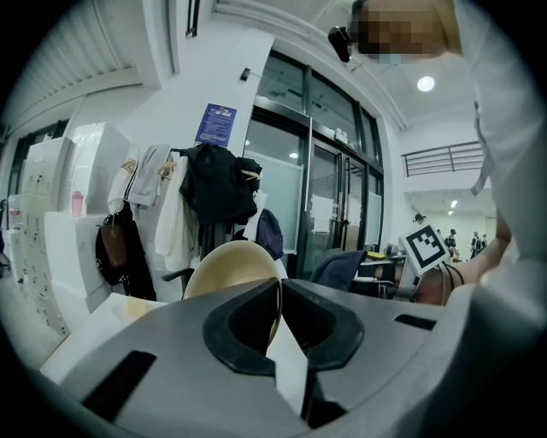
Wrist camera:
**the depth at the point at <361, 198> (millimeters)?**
I'd estimate 2374mm.

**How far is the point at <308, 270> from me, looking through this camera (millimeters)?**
It's about 1848mm away.

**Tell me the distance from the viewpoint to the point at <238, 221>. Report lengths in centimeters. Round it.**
Depth: 88cm.

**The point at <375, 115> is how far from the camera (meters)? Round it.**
It's roughly 2.67m from the lens.

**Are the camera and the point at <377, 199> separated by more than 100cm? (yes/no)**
Yes

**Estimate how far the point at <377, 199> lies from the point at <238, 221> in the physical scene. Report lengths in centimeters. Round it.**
Roughly 334cm in a straight line.

